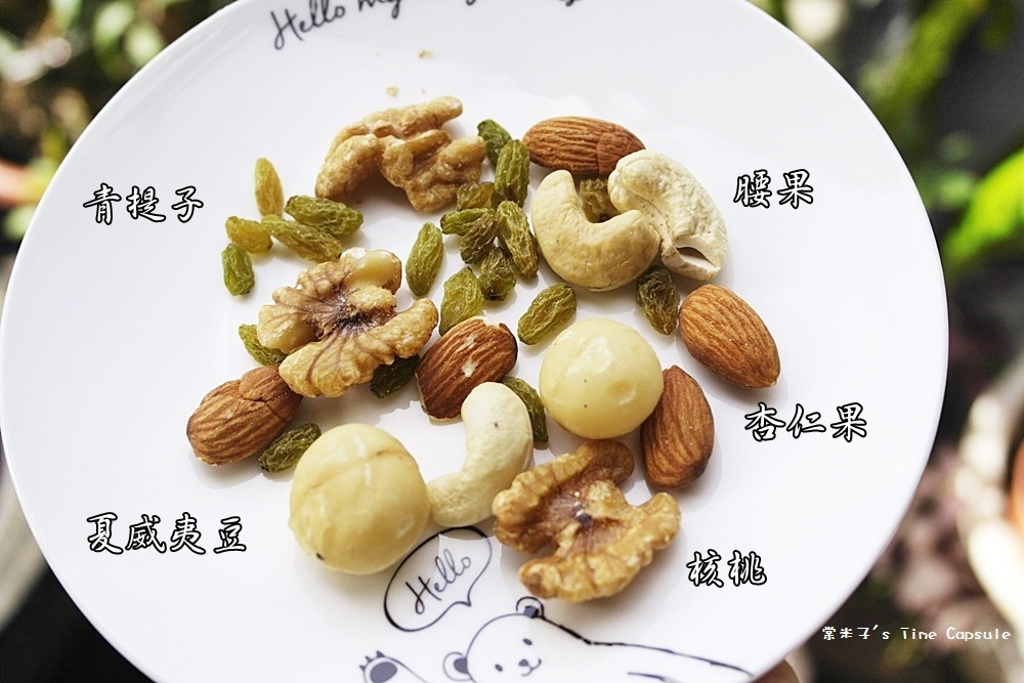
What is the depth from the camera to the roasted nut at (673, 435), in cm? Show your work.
Opposite edges: (697, 382), (654, 489)
Physical span across the view ≈ 2.0 cm
Span in the image = √((697 - 654)² + (489 - 382)²) = 115 px
Focal length ≈ 1400 px
Depth = focal length · physical span / span in the image = 1400 · 2.0 / 115 = 24.3 cm
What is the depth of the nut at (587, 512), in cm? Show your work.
Opposite edges: (518, 571), (634, 467)
Physical span across the view ≈ 2.6 cm
Span in the image = √((634 - 518)² + (571 - 467)²) = 156 px
Depth = focal length · physical span / span in the image = 1400 · 2.6 / 156 = 23.3 cm
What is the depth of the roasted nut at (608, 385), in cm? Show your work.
Opposite edges: (538, 381), (663, 381)
Physical span across the view ≈ 2.1 cm
Span in the image = 663 - 538 = 125 px
Depth = focal length · physical span / span in the image = 1400 · 2.1 / 125 = 23.5 cm
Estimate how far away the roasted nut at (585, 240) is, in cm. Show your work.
Opposite edges: (532, 195), (653, 262)
Physical span across the view ≈ 2.3 cm
Span in the image = √((653 - 532)² + (262 - 195)²) = 138 px
Depth = focal length · physical span / span in the image = 1400 · 2.3 / 138 = 23.3 cm
